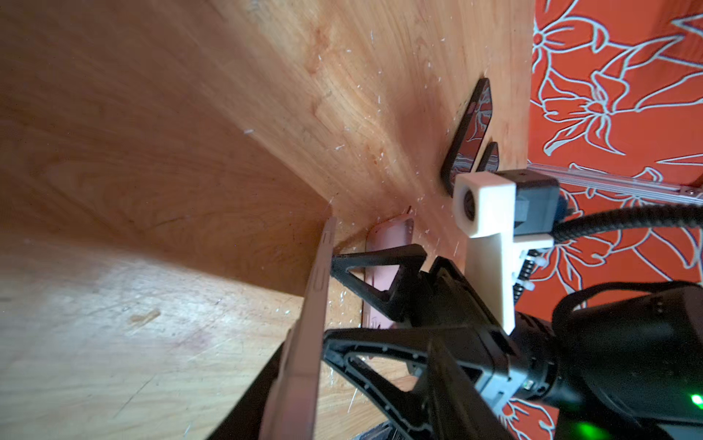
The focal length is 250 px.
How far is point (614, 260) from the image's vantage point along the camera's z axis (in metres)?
0.682

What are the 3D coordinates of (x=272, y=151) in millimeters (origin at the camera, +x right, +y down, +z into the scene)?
(-48, -32, 141)

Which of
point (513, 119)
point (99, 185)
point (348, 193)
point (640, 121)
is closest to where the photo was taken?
point (99, 185)

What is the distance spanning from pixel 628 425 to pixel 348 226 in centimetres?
21.3

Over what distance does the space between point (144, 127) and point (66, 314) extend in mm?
73

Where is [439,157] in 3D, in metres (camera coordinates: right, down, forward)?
(0.102, -0.063, 0.307)

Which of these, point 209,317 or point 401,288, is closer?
point 209,317

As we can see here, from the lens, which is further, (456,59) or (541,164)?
(541,164)

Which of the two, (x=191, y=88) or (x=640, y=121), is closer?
(x=191, y=88)

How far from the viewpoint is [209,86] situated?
11.1cm

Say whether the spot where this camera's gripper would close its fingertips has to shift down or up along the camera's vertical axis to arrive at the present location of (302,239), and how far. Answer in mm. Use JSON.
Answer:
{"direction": "up", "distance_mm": 33}

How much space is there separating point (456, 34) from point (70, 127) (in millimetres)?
308

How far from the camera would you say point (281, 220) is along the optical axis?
157mm

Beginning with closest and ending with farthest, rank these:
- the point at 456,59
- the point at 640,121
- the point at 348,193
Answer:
1. the point at 348,193
2. the point at 456,59
3. the point at 640,121

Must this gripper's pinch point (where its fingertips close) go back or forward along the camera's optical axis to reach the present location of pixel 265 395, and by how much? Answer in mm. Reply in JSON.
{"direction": "back", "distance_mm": 28}

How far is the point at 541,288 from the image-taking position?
74.1cm

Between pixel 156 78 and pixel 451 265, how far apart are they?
0.212 m

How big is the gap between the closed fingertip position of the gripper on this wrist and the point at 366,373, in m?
0.048

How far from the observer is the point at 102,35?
84 mm

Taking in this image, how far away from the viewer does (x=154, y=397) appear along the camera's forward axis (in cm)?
12.7

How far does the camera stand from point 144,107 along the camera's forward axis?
0.097m

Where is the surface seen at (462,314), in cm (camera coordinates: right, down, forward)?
(6.5, 5.9, 15.3)

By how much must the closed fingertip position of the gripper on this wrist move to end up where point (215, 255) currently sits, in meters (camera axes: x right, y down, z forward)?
(-0.075, -0.029, 0.037)

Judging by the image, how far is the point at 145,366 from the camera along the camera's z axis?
0.120 metres

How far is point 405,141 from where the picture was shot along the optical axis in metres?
0.240

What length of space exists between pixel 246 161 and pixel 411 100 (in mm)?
164

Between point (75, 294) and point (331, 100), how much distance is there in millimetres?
151
